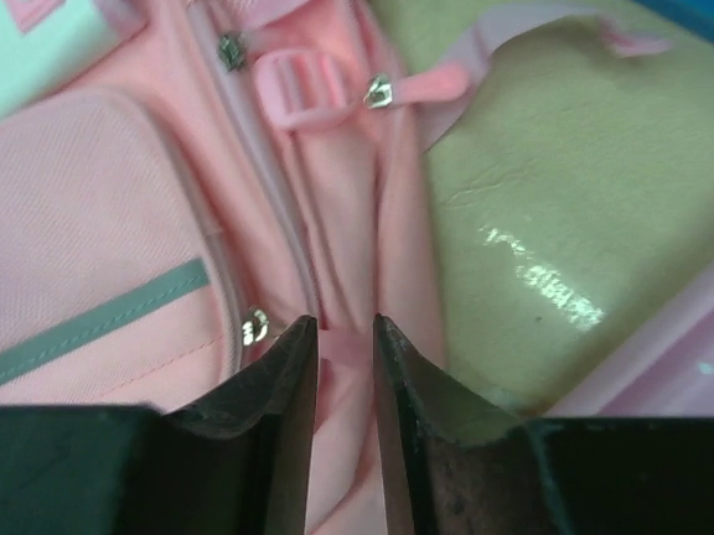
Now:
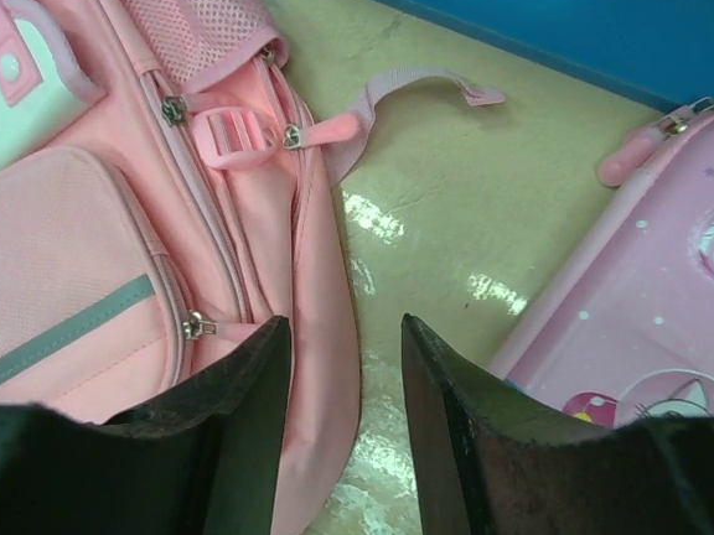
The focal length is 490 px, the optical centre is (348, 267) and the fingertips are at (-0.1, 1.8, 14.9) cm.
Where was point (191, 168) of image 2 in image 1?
[253, 126]
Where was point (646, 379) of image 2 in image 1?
out of view
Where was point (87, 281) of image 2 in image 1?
[119, 262]
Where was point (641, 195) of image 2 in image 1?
out of view
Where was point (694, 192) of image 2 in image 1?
out of view
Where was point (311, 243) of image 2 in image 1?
[398, 230]
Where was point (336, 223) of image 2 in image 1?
[427, 207]
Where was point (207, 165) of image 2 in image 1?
[273, 124]
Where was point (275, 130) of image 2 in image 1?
[357, 82]
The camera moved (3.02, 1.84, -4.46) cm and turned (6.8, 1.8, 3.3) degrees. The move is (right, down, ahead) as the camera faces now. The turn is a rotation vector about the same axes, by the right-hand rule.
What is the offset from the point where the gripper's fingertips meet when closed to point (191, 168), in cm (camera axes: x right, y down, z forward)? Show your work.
Match in image 1: (253, 126)
Lens distortion: small
Corrected for the turn = (253, 126) rotated by (-6.8, -1.8, -3.3) degrees = (233, 192)
Disparity in x = 233 - 191 = 42 px
Pixels from centre = 233 - 348 = -115 px
Depth = (focal length * move right - pixels from centre * move ahead) / disparity = (490 * 3.02 - (-115) * (-4.46)) / 42 = (1479.8 - 512.9) / 42 = 966.9 / 42 = 23.0 cm
Right of the camera = (x - centre x) * depth / focal length = (191 - 348) * 23.0 / 490 = -7.4 cm
Down from the camera = (y - centre y) * depth / focal length = (168 - 267) * 23.0 / 490 = -4.6 cm
Offset = (right, down, depth) - fingertips = (-7.4, -4.6, 23.0) - (-0.1, 1.8, 14.9) = (-7.3, -6.4, 8.1) cm
Between the fingers? no
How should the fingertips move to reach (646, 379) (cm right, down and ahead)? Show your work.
Match in image 1: out of view, so can't triangulate
Estimated depth ~ 17.9 cm
Right of the camera ~ 11.1 cm
Down from the camera ~ 4.1 cm
Offset = (right, down, depth) - fingertips = (11.1, 4.1, 17.9) - (-0.1, 1.8, 14.9) = (11.2, 2.3, 3.0) cm
Between the fingers? no
